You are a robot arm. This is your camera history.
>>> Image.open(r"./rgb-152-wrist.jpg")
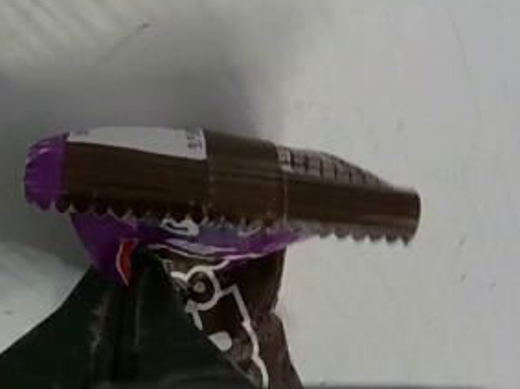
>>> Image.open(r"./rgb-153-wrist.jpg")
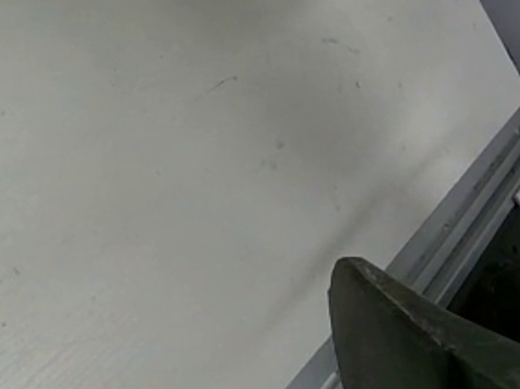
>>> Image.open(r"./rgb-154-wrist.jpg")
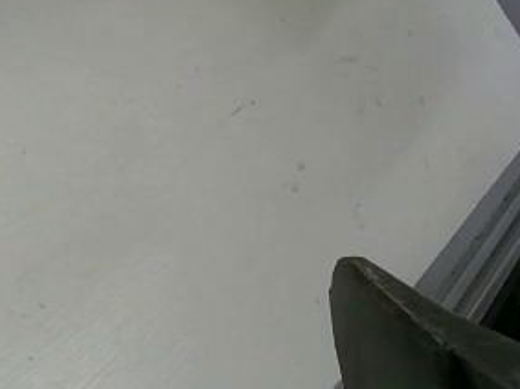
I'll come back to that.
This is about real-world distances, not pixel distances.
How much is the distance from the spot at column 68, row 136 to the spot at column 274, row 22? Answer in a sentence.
The spot at column 68, row 136 and the spot at column 274, row 22 are 180 mm apart.
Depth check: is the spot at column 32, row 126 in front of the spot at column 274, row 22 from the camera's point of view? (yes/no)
Yes.
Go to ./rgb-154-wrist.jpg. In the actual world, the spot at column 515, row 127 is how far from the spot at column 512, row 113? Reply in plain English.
Straight-line distance, the spot at column 515, row 127 to the spot at column 512, row 113: 13 mm.
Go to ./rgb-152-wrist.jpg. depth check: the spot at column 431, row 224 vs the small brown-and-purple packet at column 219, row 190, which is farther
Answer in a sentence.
For the spot at column 431, row 224 versus the small brown-and-purple packet at column 219, row 190, the deeper object is the spot at column 431, row 224.
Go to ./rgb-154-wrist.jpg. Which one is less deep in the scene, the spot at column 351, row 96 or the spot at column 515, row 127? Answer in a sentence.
Comparing how far the spot at column 351, row 96 and the spot at column 515, row 127 are from the camera, the nearer is the spot at column 351, row 96.
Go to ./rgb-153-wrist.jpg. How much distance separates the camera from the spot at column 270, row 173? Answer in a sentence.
The range from the camera to the spot at column 270, row 173 is 425 mm.
